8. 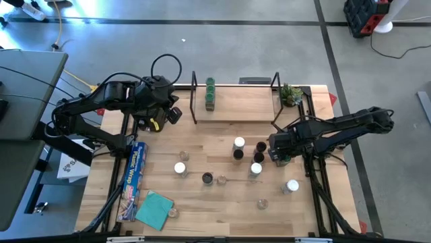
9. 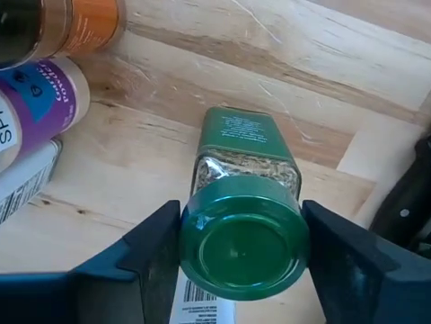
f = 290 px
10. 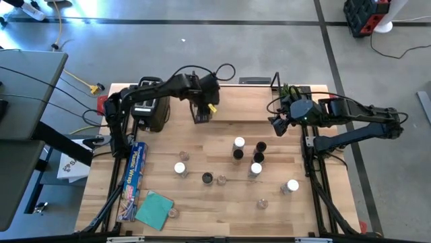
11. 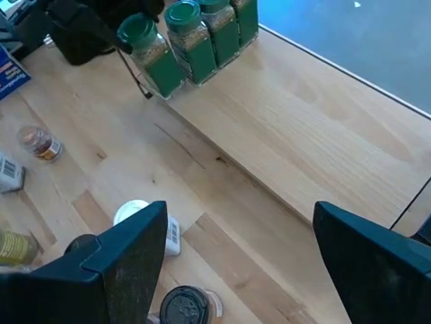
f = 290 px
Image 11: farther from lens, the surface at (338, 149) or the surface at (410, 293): The surface at (338, 149).
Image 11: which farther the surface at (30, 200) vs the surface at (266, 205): The surface at (30, 200).
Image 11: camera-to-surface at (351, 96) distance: 0.387 m.
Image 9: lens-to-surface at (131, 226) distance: 0.227 m.
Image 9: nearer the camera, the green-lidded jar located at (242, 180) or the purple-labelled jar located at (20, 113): The green-lidded jar.
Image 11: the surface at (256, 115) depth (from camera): 0.398 m.
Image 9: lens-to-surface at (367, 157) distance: 0.198 m.
